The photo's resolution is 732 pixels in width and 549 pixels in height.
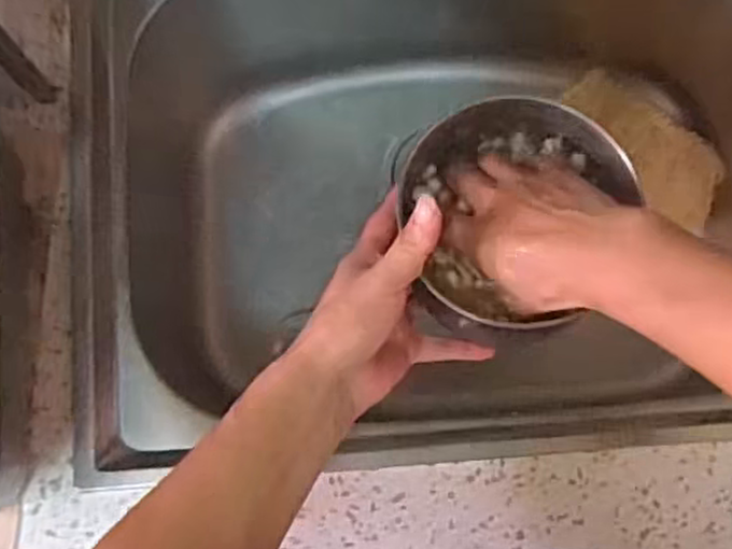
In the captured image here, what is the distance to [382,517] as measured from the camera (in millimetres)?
514

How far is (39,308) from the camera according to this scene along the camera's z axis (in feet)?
1.797

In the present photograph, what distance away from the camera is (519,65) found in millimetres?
821

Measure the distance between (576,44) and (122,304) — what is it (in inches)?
20.40

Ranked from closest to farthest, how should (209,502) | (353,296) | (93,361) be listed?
(209,502) < (353,296) < (93,361)

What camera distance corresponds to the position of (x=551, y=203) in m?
0.412

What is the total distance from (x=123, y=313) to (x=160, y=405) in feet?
0.225

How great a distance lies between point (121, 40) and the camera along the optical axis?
599mm

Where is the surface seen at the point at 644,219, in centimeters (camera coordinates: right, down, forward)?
(14.0, -2.7, 37.5)

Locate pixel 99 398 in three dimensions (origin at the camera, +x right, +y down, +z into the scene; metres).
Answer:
(-0.171, 0.085, 0.538)

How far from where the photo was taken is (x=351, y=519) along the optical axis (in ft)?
1.685

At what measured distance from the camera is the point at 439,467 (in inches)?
20.49

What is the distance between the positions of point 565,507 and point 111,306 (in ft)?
1.112

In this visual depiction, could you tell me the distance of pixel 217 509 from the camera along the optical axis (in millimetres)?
358

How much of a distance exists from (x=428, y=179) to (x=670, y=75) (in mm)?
394

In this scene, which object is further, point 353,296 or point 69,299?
point 69,299

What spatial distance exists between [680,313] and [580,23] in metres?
0.517

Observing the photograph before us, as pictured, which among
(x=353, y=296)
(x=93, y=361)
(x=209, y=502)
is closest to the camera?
(x=209, y=502)

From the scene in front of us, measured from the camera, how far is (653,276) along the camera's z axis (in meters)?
0.364

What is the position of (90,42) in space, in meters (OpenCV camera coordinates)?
(-0.183, -0.156, 0.582)

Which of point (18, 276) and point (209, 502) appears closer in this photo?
point (209, 502)

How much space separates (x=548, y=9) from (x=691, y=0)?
0.495 feet
